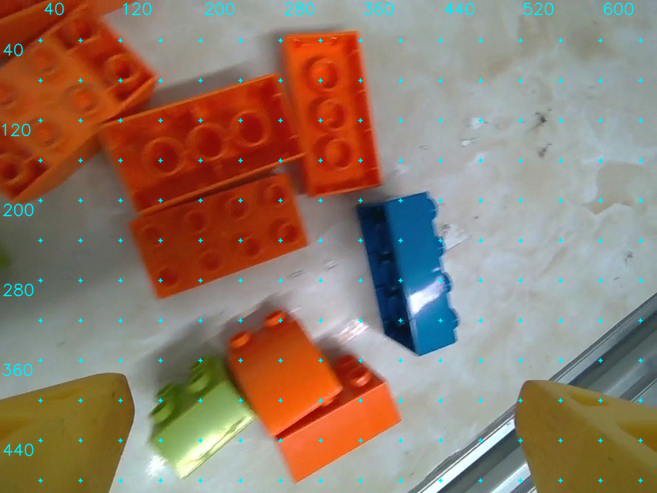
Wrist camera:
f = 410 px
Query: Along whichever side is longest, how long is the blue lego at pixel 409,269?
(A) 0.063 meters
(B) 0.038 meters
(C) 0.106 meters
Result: (A)
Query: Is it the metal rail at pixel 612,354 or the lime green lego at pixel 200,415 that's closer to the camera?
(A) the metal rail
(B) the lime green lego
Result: (B)
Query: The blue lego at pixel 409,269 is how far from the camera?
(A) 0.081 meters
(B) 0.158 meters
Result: (B)
